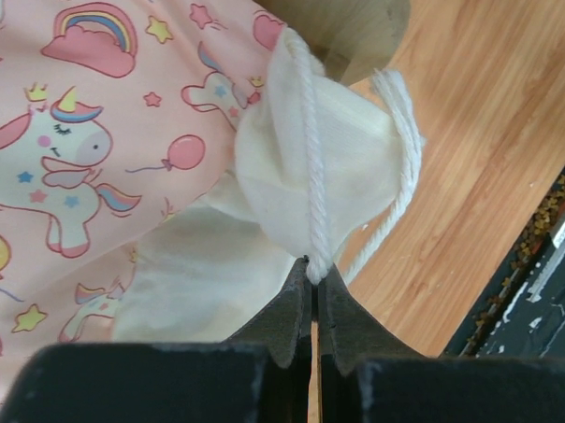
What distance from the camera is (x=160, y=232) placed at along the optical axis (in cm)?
19.5

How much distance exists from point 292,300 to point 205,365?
66 millimetres

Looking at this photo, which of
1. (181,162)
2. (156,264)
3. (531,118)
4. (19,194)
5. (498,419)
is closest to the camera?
(498,419)

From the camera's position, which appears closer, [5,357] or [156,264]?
[5,357]

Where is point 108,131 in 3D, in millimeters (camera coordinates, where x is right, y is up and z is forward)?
(-65, 30, 160)

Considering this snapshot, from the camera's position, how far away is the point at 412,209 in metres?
0.354

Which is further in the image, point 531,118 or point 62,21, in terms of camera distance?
point 531,118

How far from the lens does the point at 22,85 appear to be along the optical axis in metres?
0.152

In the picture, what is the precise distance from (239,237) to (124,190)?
0.201 ft

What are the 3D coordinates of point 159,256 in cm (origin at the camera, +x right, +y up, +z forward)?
(-5.8, -2.2, 19.9)

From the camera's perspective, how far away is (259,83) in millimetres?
185

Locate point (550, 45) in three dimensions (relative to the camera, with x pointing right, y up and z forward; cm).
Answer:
(23.6, 14.7, 33.5)

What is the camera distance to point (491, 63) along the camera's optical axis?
33.5 centimetres

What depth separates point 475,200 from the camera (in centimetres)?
35.7

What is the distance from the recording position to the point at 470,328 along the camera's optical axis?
0.399 m

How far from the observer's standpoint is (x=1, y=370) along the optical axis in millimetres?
177

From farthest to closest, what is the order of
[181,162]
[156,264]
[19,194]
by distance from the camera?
[156,264]
[181,162]
[19,194]

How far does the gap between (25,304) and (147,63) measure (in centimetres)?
10.0

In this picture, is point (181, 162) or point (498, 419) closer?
point (498, 419)

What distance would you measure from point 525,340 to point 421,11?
33.0 centimetres

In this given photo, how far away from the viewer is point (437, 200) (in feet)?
1.162

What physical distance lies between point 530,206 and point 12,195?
1.286ft

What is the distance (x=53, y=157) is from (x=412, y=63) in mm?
280
